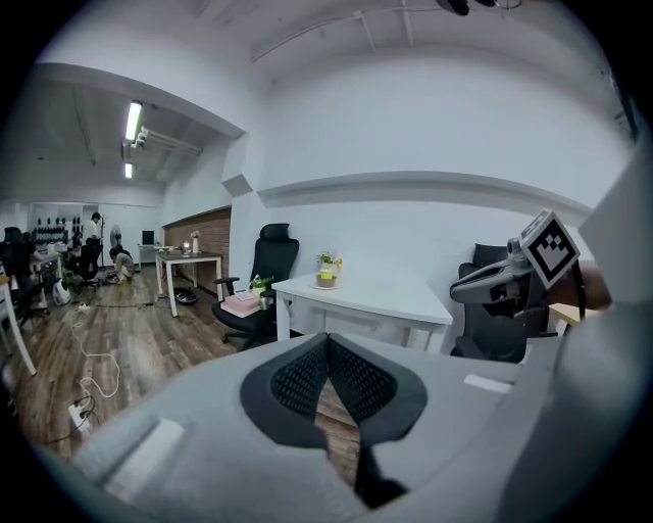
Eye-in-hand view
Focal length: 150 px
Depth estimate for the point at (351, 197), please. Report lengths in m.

1.171 m

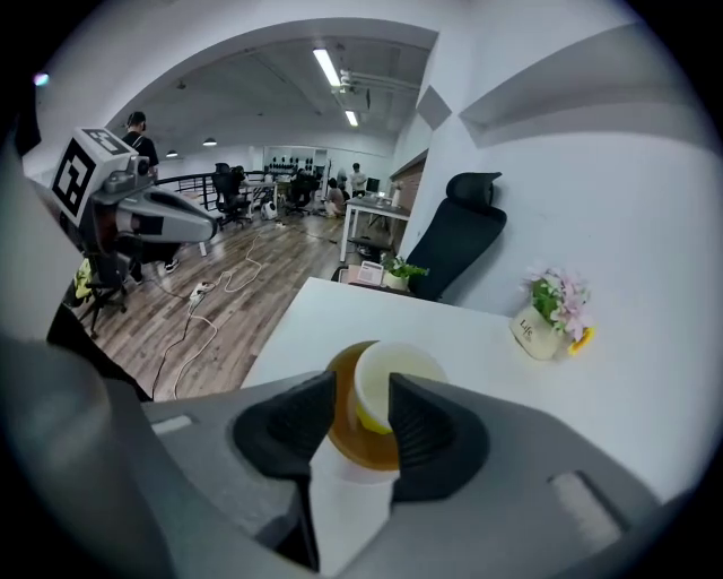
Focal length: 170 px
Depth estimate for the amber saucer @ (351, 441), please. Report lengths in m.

0.105 m

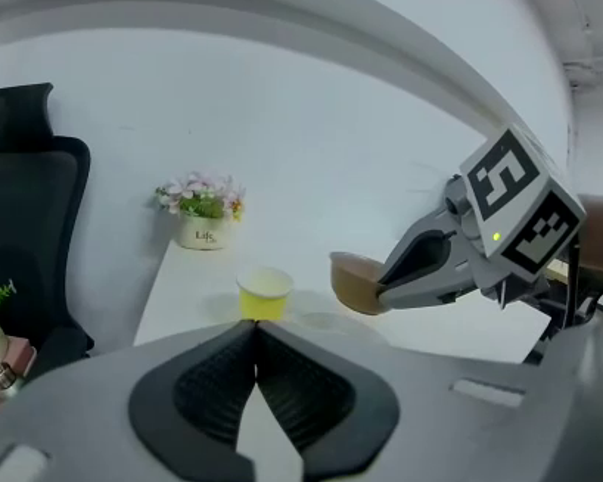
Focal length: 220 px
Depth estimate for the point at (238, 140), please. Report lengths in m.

0.545 m

